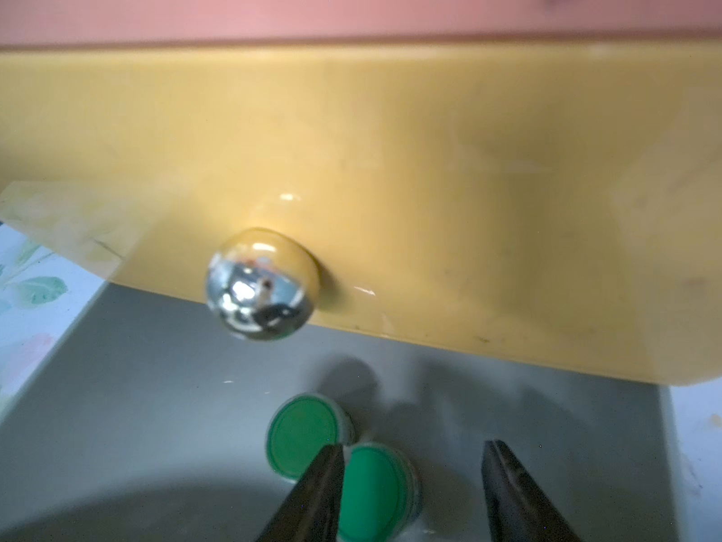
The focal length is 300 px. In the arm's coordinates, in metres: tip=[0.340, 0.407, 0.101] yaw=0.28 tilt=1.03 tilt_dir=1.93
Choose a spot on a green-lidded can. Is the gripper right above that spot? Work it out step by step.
Green-lidded can: at (311, 422)
Spot straight below the gripper: (415, 463)
Gap right in the image: about -0.044 m
Gap up in the image: about 0.014 m
Image right, in the arm's axes = (cos(yaw), sin(yaw)) = (cos(0.28), sin(0.28)) = (0.961, 0.276)
Image up, in the arm's axes = (-sin(yaw), cos(yaw)) = (-0.276, 0.961)
Move = gap right * image right + gap up * image up = -0.044 * (0.961, 0.276) + 0.014 * (-0.276, 0.961) = (-0.046, 0.001) m
New position = tip + move = (0.340, 0.407) + (-0.046, 0.001) = (0.294, 0.408) m
Distance to move = sqrt((-0.046)^2 + 0.001^2) = 0.046 m
Lined up (within 0.02 m)? 0.046 >= 0.02, so no
